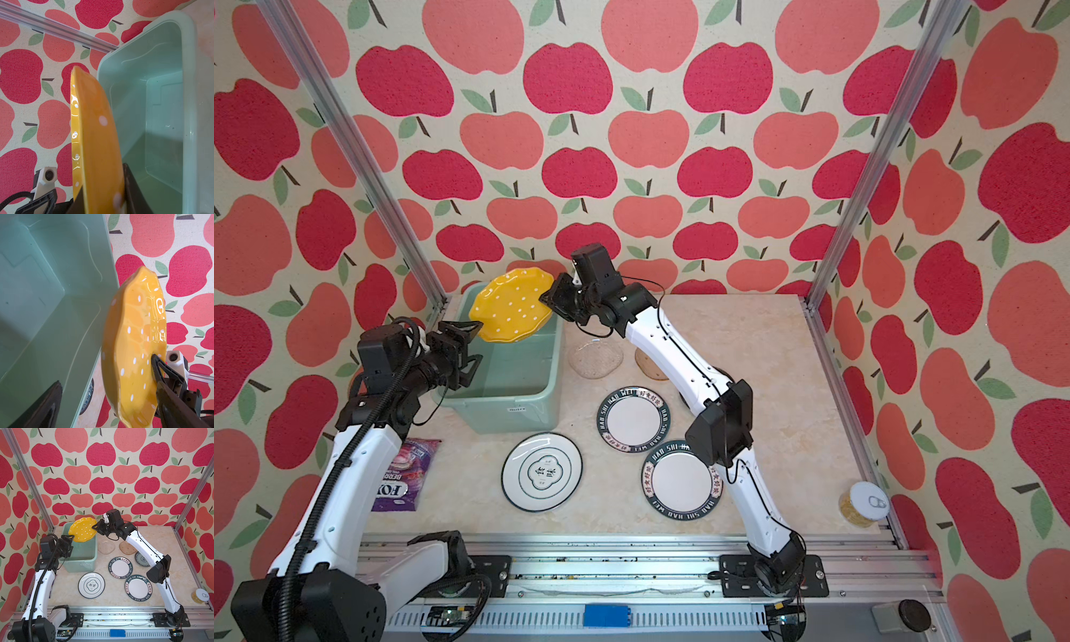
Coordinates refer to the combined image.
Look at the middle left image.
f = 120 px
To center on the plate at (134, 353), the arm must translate right.
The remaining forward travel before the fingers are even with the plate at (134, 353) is 6 cm.
